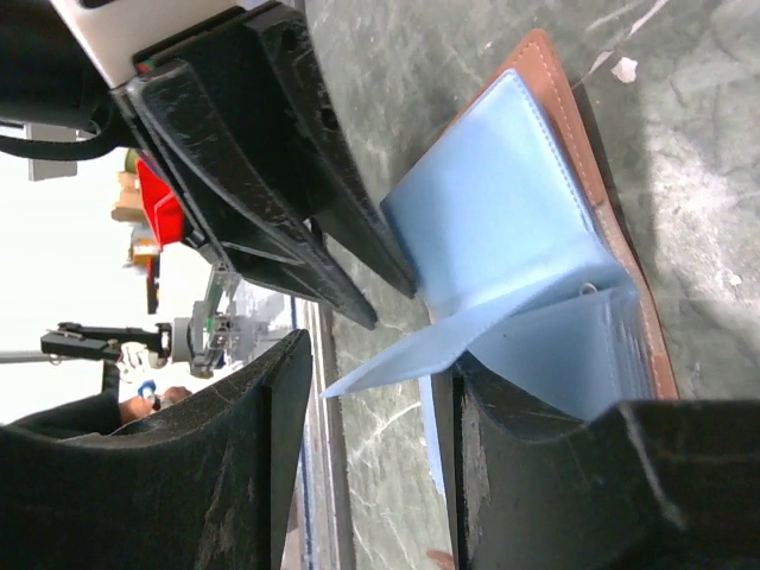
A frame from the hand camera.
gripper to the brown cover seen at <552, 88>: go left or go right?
Right, I think.
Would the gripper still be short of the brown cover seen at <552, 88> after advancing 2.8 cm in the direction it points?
Yep.
